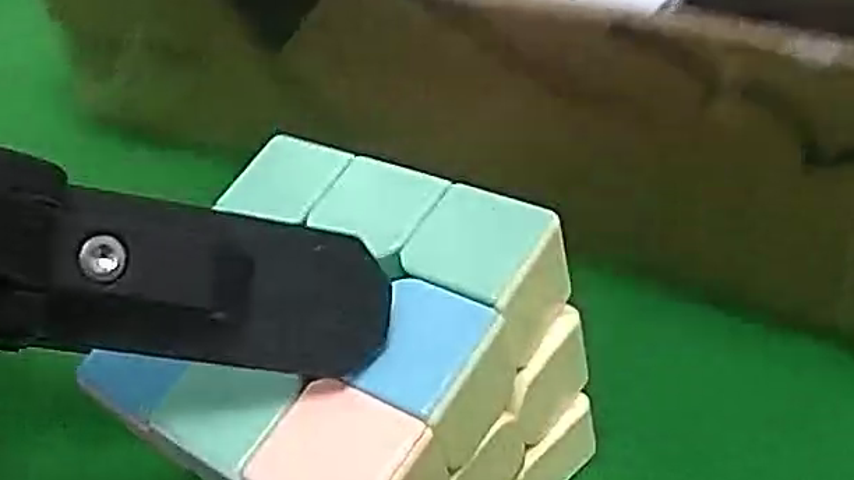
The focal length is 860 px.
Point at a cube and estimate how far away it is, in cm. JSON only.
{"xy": [443, 369], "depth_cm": 9.3}
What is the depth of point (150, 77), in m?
0.20
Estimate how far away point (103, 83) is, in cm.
22.4
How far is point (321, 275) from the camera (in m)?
0.10
